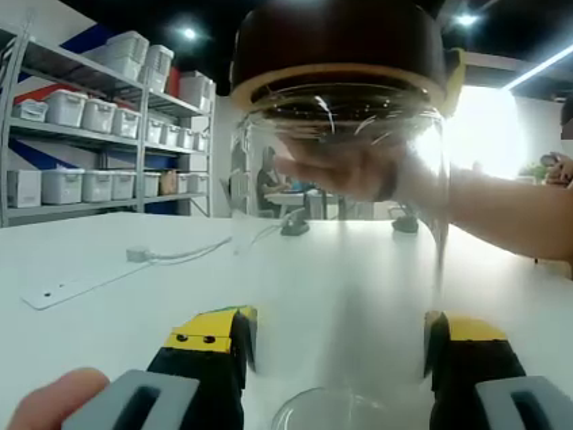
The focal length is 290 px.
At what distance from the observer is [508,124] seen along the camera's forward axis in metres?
3.520

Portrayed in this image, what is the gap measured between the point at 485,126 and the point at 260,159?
493.8 centimetres

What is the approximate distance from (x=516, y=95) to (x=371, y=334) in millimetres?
5618

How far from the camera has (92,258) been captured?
40.8 cm

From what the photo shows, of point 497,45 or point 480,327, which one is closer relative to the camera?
point 480,327

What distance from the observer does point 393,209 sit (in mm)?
80

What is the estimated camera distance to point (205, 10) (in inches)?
101.53

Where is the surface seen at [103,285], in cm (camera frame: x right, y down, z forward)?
(-23.7, 9.3, 30.5)

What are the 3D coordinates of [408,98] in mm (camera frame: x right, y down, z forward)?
(35, -34, 73)

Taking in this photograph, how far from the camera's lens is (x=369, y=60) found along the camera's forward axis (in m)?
0.068

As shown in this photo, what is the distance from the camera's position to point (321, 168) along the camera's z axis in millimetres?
80

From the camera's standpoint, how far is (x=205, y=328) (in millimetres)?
96

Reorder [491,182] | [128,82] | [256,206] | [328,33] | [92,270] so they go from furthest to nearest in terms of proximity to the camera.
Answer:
1. [128,82]
2. [92,270]
3. [491,182]
4. [256,206]
5. [328,33]

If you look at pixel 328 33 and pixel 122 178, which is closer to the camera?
pixel 328 33

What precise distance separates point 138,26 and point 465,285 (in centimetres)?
390.0

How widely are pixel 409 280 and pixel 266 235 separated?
0.158 ft

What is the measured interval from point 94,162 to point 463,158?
4879 mm

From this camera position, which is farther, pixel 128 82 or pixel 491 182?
pixel 128 82

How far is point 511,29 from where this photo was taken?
2.191m

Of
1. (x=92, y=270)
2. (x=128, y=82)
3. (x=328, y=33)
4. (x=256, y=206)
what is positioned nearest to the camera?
(x=328, y=33)

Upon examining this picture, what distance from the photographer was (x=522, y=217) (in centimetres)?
22.7

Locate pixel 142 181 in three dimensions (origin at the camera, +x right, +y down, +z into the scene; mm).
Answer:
(-1340, -284, 2400)
